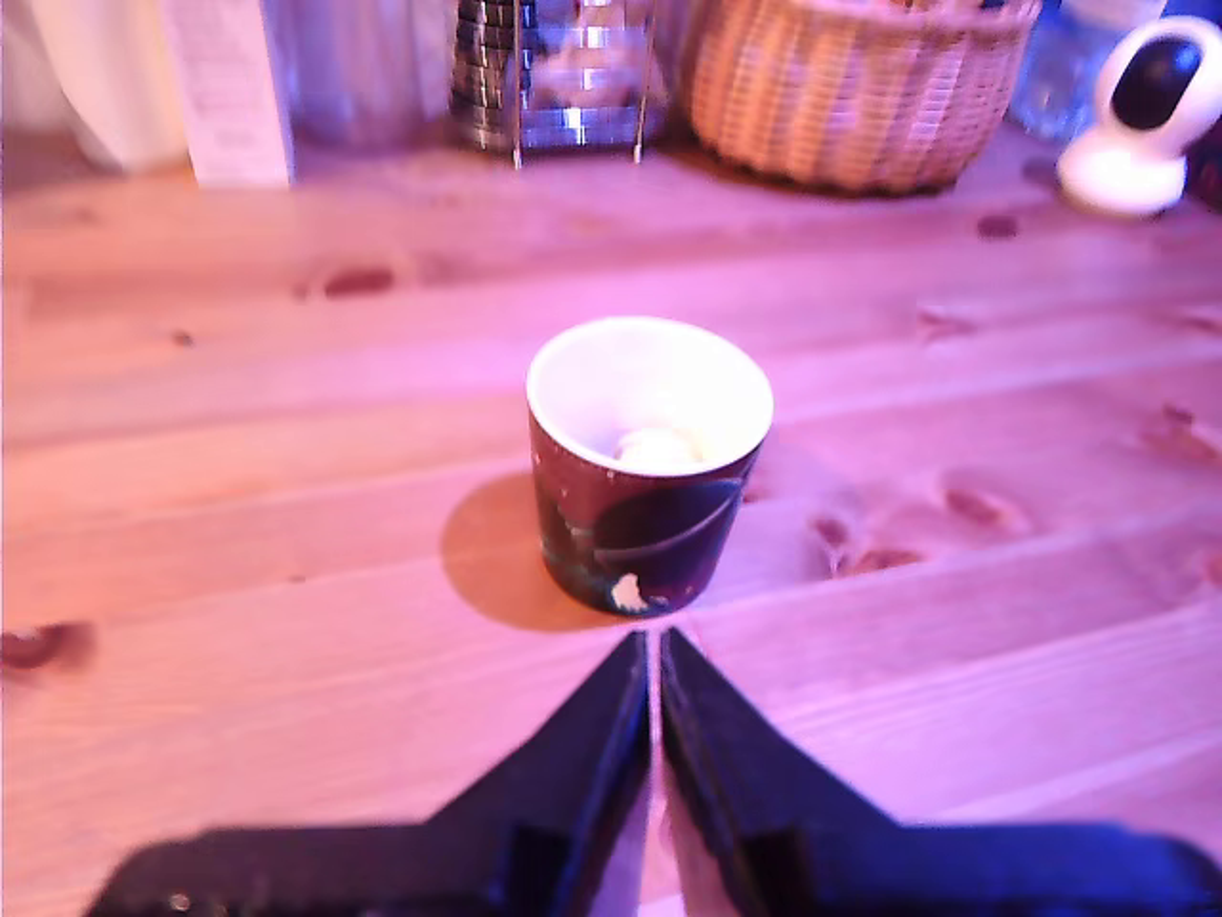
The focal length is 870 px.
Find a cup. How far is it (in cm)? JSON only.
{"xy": [652, 411], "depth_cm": 33.3}
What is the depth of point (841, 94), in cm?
51.8
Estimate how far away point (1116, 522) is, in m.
0.374
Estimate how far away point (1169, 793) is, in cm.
28.1
